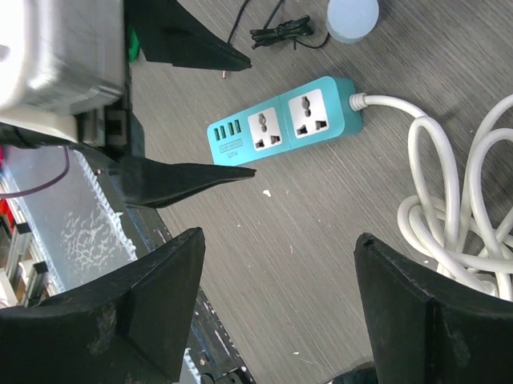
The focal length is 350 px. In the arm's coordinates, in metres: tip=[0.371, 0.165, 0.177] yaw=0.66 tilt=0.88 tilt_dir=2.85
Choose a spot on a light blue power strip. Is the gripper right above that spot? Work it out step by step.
Light blue power strip: at (307, 116)
Going straight down, the gripper lands at: (397, 186)
Offset right in the image ≈ -0.070 m
Offset up in the image ≈ 0.055 m
Image right, in the arm's axes = (cos(yaw), sin(yaw)) = (cos(0.66), sin(0.66)) = (0.790, 0.613)
Image up, in the arm's axes = (-sin(yaw), cos(yaw)) = (-0.613, 0.790)
Move = offset right × image right + offset up × image up = -0.070 × (0.790, 0.613) + 0.055 × (-0.613, 0.790) = (-0.089, 0.001) m
Goal = tip + move = (0.371, 0.165) + (-0.089, 0.001) = (0.282, 0.166) m
Length of the move = √((-0.089)² + 0.001²) = 0.089 m
Lined up (within 0.02 m)? 0.089 ≥ 0.02, so no
